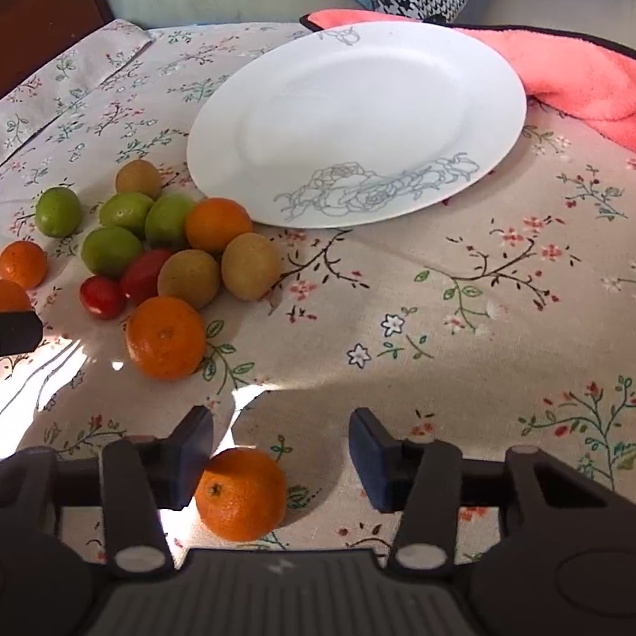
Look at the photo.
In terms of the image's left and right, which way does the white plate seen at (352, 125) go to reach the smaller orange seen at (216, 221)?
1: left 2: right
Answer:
1
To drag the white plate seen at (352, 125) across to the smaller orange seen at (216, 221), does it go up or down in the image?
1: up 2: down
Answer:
2
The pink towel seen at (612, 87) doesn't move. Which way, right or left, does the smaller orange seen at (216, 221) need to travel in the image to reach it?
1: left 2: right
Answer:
2
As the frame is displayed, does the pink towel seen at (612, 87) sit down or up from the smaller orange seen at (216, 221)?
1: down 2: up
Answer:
2
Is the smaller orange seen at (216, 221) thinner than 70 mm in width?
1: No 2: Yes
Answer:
2
